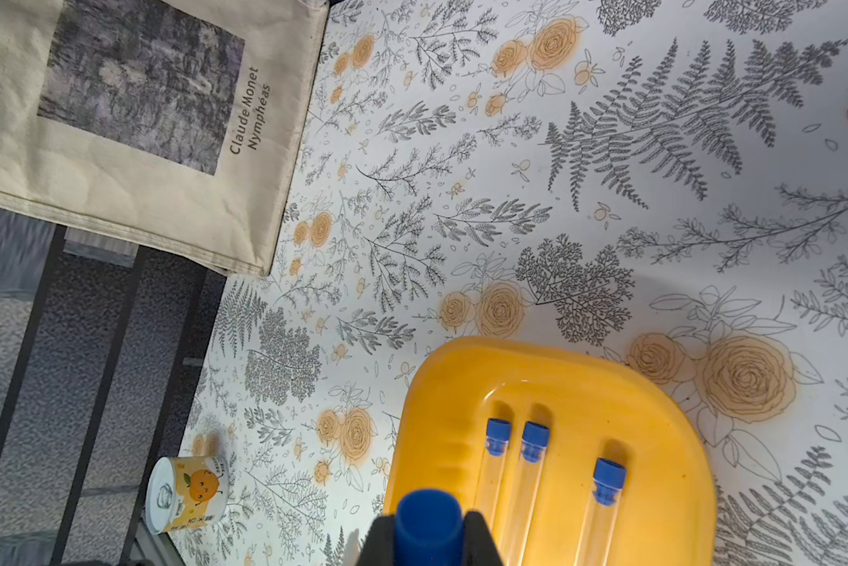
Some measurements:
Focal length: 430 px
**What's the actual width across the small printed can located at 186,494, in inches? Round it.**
That'd be about 4 in.

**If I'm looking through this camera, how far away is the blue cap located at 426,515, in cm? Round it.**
It's 9 cm away.

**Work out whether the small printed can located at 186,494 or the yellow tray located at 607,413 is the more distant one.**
I think the small printed can.

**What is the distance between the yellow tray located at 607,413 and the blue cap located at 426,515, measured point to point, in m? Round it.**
I'd say 0.20 m.

